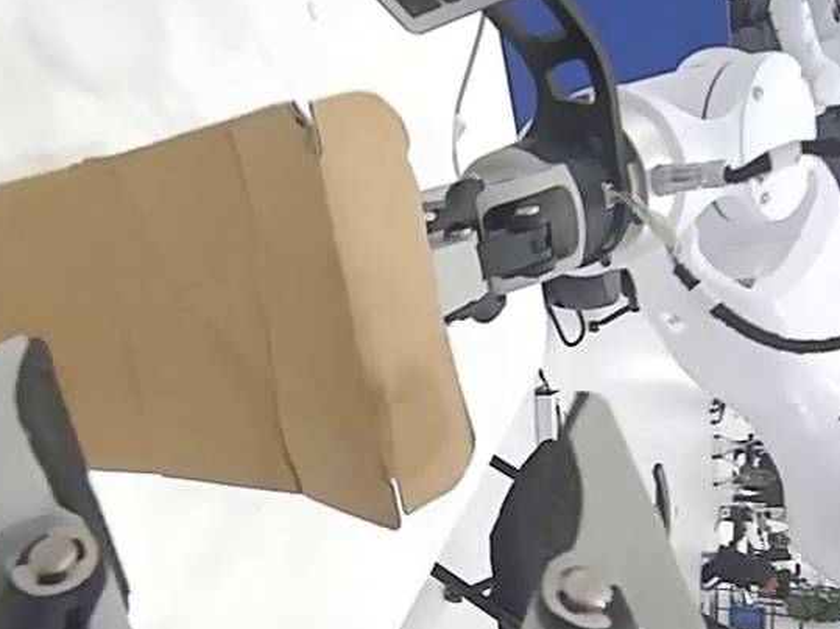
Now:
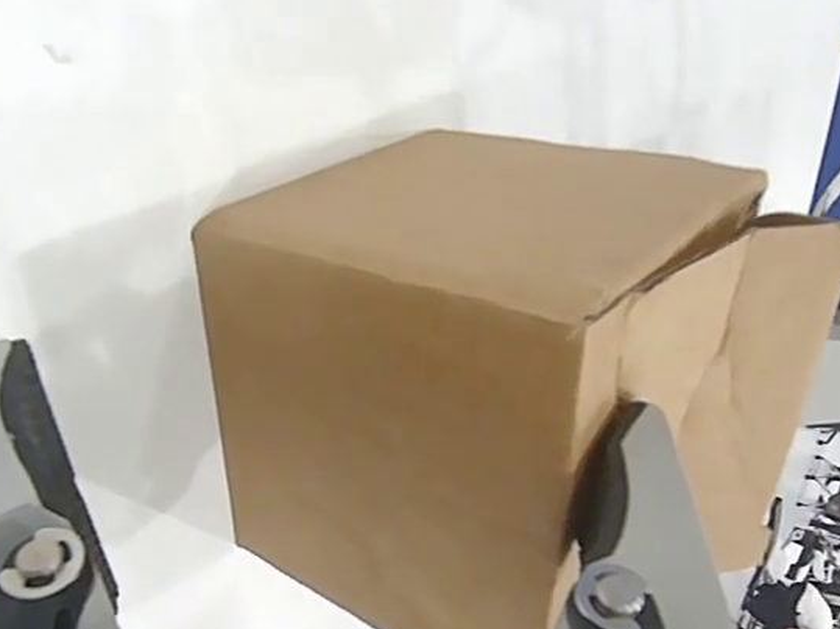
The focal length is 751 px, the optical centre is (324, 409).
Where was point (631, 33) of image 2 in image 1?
[268, 76]
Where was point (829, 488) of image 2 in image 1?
[737, 461]
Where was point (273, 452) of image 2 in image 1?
hidden
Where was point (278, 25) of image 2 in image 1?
out of view
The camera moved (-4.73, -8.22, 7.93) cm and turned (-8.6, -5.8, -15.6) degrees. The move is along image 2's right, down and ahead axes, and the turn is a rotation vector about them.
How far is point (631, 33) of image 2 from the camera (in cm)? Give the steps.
In image 1: (268, 76)
Lens distortion: too large to triangulate
Estimated depth ~ 25.6 cm
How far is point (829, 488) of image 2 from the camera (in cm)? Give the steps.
In image 1: (737, 461)
Lens distortion: too large to triangulate
Estimated depth ~ 577.7 cm
